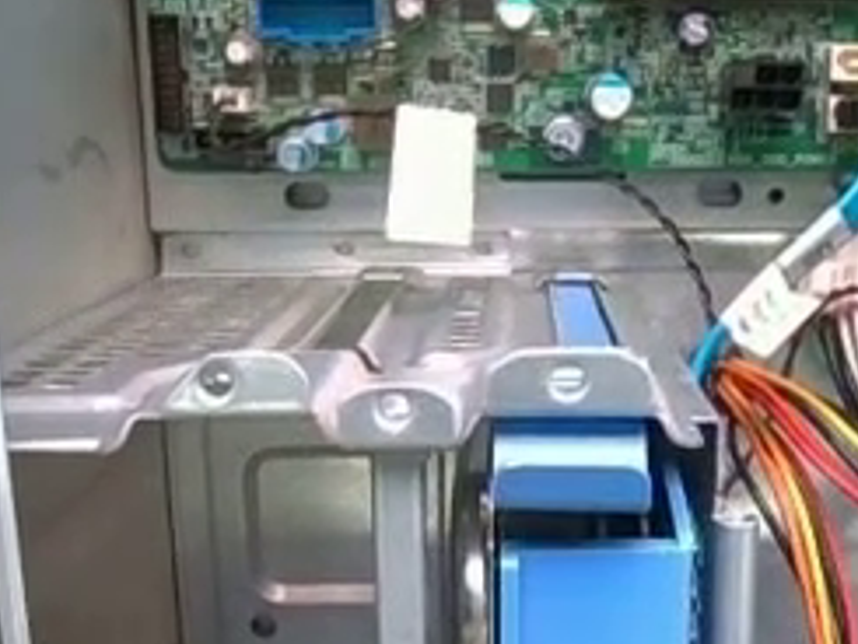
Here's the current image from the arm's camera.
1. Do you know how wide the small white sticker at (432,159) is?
1.4 centimetres
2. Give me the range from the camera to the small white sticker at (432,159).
22.8 centimetres
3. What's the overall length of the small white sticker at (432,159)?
2.2 centimetres
